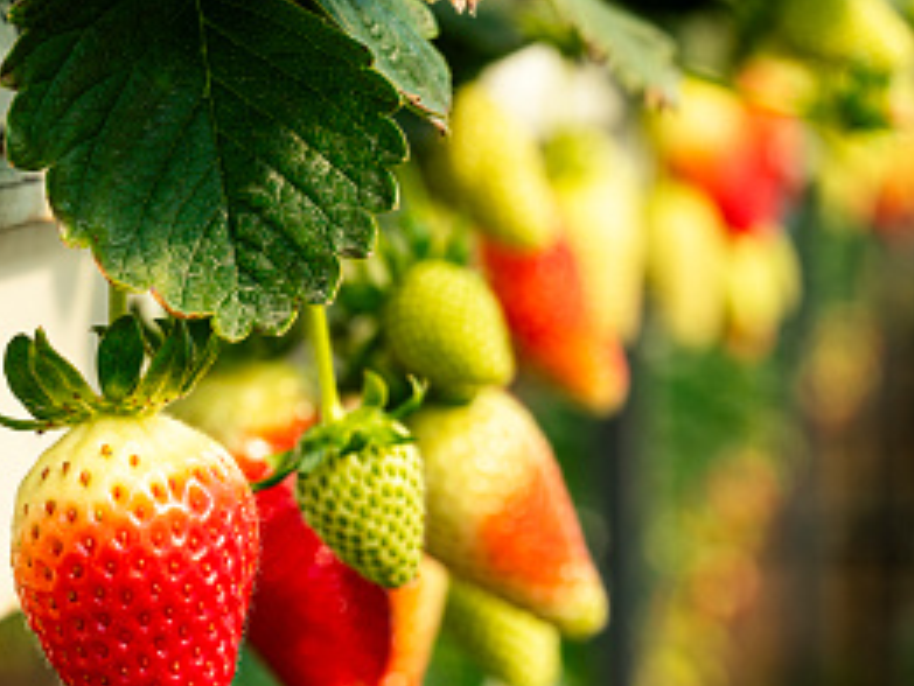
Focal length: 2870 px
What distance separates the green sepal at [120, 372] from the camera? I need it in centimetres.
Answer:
35.4
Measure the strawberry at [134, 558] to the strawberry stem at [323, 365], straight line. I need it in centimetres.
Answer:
4.8
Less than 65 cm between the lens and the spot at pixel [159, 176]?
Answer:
yes
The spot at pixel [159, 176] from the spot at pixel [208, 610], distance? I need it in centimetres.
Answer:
6.0
